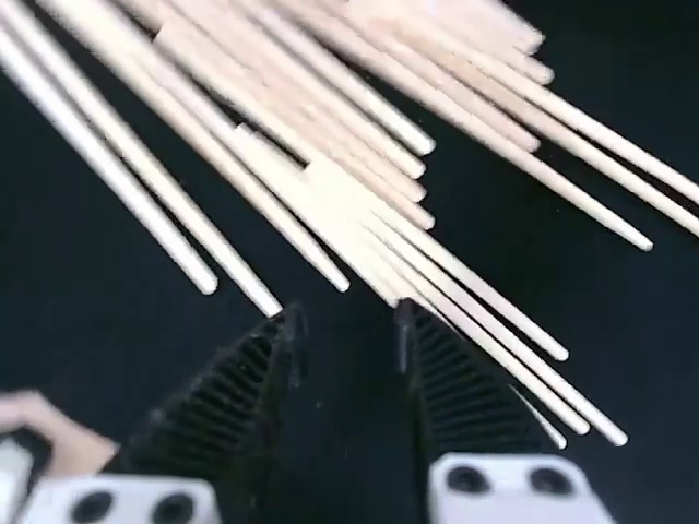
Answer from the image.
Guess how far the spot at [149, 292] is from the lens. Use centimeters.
16.6
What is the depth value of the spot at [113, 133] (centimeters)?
15.2
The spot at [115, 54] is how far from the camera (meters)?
0.149
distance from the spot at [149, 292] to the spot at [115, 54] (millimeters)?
75
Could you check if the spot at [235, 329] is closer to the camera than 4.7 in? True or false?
False.
